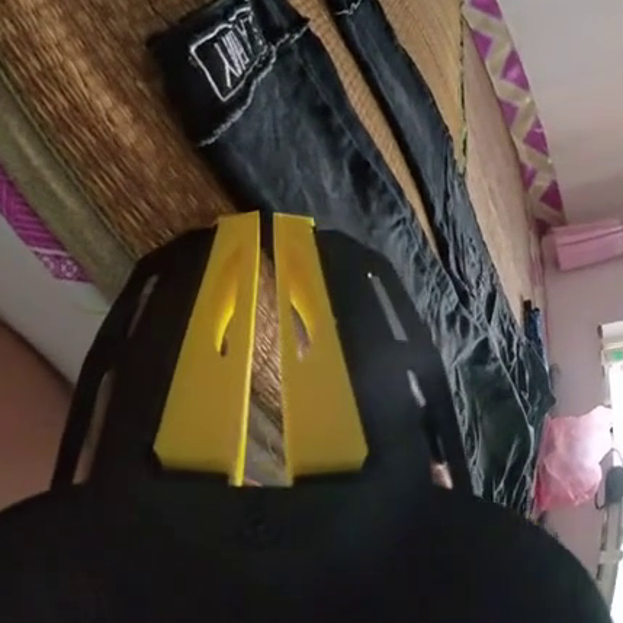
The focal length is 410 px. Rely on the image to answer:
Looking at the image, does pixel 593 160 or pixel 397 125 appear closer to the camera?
pixel 397 125

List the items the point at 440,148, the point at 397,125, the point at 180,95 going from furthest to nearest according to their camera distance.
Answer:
the point at 440,148
the point at 397,125
the point at 180,95

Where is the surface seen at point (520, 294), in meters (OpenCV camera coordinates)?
(0.932, -0.042, 1.727)

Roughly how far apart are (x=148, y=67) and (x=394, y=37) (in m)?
0.620

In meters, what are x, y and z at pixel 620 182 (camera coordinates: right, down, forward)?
(2.739, -0.948, 2.914)

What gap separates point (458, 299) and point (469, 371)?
18.1 centimetres

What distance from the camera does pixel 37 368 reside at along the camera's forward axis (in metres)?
0.459

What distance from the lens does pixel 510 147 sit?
2725mm

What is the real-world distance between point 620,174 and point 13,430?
4.096m

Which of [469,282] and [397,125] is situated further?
[469,282]

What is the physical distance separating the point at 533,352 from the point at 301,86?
143.2cm

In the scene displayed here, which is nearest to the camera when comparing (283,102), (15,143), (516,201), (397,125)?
(15,143)

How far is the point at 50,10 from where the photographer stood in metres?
0.162

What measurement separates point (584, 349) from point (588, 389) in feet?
1.093

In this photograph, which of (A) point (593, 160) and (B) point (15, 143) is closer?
(B) point (15, 143)

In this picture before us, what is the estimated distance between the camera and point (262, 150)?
29.8 centimetres

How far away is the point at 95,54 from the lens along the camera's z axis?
192 millimetres

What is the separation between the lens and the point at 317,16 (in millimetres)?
437

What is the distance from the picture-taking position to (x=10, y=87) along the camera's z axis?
0.515 ft

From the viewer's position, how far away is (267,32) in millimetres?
314

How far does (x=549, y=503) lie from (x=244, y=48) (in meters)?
2.549

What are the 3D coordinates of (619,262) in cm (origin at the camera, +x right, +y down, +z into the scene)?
(261.7, -26.8, 295.7)

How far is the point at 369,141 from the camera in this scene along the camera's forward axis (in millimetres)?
465
